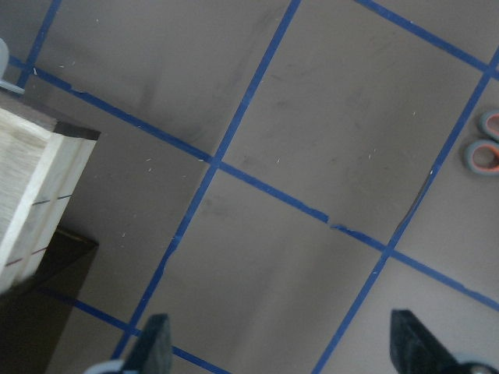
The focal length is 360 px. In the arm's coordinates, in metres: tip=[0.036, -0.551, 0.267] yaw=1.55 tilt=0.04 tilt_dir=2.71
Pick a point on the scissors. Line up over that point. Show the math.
Scissors: at (482, 146)
Where the gripper would land: (259, 219)
Error right in the picture ≈ 0.262 m
Error up in the picture ≈ 0.083 m
Picture right, in the arm's axes = (cos(yaw), sin(yaw)) = (cos(1.55), sin(1.55)) = (0.021, 1.000)
Picture up, in the arm's axes = (-sin(yaw), cos(yaw)) = (-1.000, 0.021)
Move = error right × picture right + error up × picture up = 0.262 × (0.021, 1.000) + 0.083 × (-1.000, 0.021) = (-0.077, 0.264) m
Goal = tip + move = (0.036, -0.551) + (-0.077, 0.264) = (-0.041, -0.287) m
Length of the move = √((-0.077)² + 0.264²) = 0.275 m
Already lined up (within 0.02 m)? 0.275 ≥ 0.02, so no
